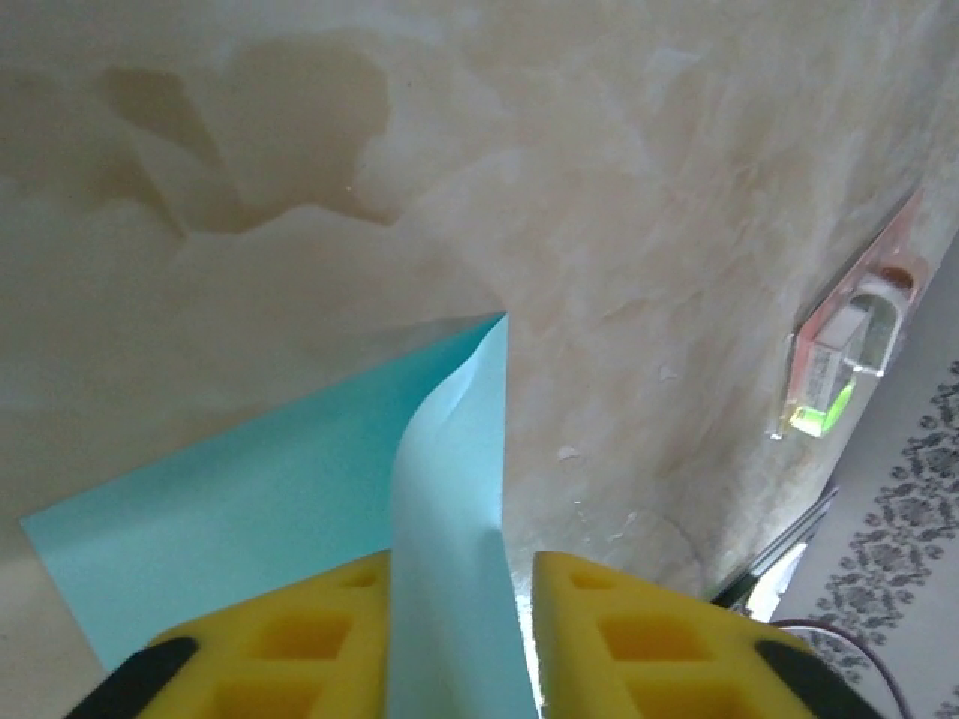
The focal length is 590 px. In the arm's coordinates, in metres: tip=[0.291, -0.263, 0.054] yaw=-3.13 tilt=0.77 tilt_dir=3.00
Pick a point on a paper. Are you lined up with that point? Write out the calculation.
Paper: pixel (264, 505)
Spot straight below the gripper: (342, 463)
Gap right in the image: about -0.017 m
Gap up in the image: about -0.001 m
Image right, in the arm's axes = (cos(yaw), sin(yaw)) = (cos(-3.13), sin(-3.13)) = (-1.000, -0.012)
Image up, in the arm's axes = (-sin(yaw), cos(yaw)) = (0.012, -1.000)
Move = gap right * image right + gap up * image up = -0.017 * (-1.000, -0.012) + (-0.001) * (0.012, -1.000) = (0.017, 0.001) m
New position = tip + move = (0.291, -0.263) + (0.017, 0.001) = (0.308, -0.262) m
Length of the move = sqrt(0.017^2 + 0.001^2) = 0.017 m
Lined up (within 0.02 m)? 0.017 < 0.02, so yes
